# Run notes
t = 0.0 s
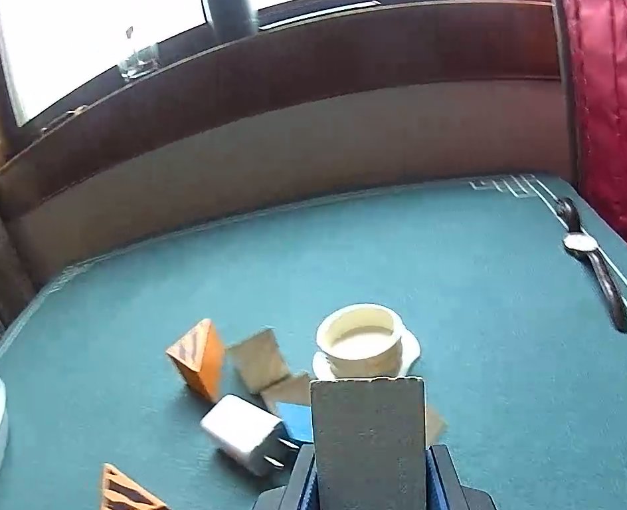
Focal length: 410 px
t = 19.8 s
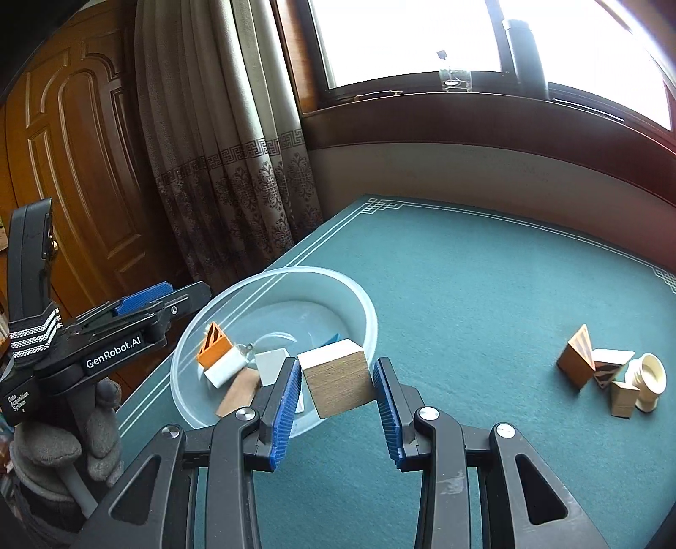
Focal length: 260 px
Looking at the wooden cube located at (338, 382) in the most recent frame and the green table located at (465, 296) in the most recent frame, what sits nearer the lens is the wooden cube.
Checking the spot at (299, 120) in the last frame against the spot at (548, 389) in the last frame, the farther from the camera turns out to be the spot at (299, 120) in the last frame.
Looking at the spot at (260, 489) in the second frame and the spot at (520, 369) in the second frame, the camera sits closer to the spot at (260, 489) in the second frame.
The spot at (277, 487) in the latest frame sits 0.160m from the camera.
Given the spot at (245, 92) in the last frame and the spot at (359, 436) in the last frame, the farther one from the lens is the spot at (245, 92) in the last frame.
